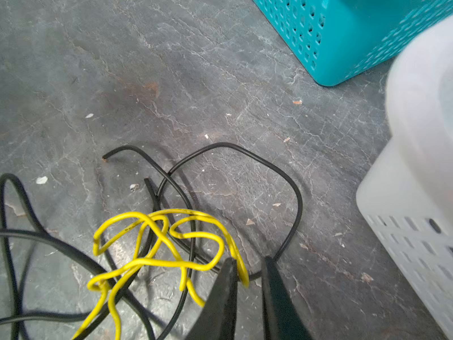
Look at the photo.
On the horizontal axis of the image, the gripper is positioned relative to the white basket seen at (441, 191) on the left.
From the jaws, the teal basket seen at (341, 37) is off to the right as seen in the photo.
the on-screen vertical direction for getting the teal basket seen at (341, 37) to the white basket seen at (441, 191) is down
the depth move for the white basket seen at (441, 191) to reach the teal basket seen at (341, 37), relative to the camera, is farther
